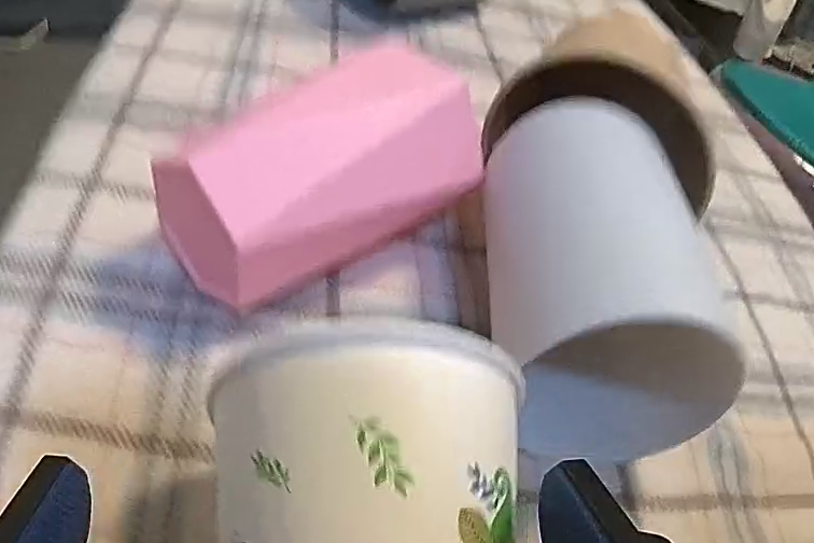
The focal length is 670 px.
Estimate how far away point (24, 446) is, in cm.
16.8
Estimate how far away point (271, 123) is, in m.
0.189
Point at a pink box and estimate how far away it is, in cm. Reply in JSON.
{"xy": [358, 152], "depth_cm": 19.0}
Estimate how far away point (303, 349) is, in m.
0.111
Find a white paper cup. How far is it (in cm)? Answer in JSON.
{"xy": [364, 439], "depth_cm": 10.3}
